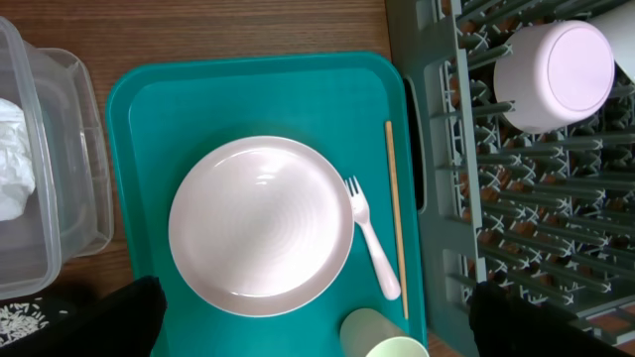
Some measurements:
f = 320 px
Under 5 inches from my fingertips to the white plate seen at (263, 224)?
(A) Yes
(B) No

(B) No

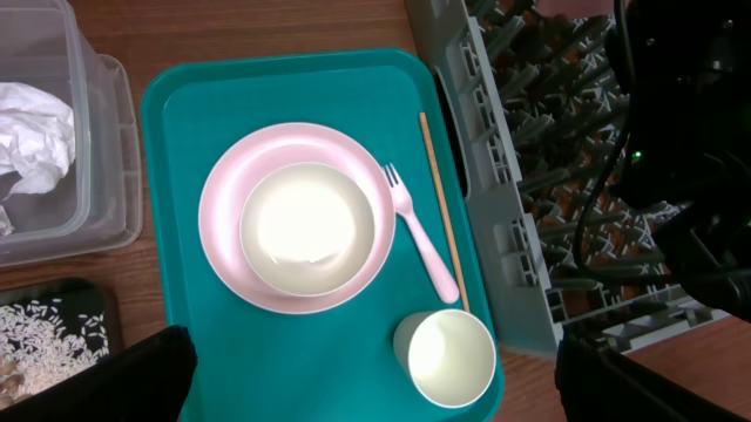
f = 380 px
Under 6 inches from my fingertips to the white cup seen at (444, 346)?
(A) Yes
(B) No

(B) No

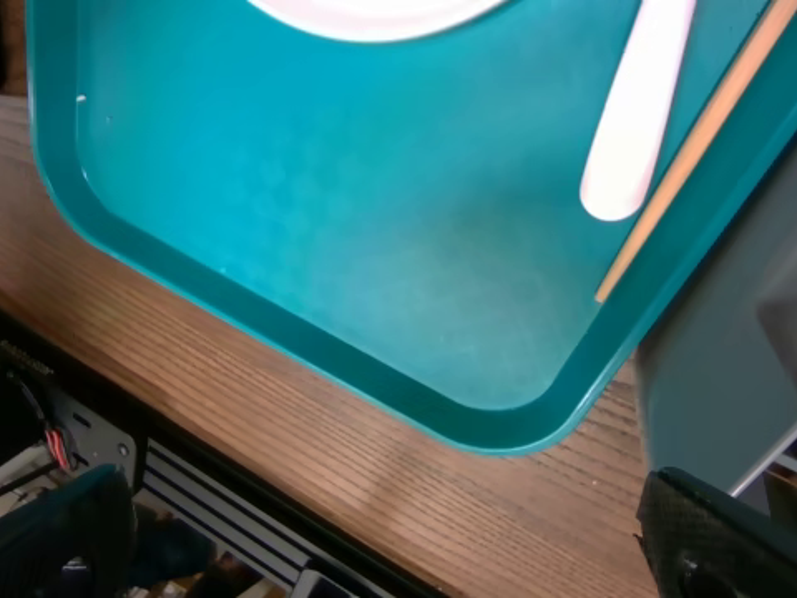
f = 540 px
Under 3 inches from my fingertips to the wooden stick?
(A) No
(B) Yes

(A) No

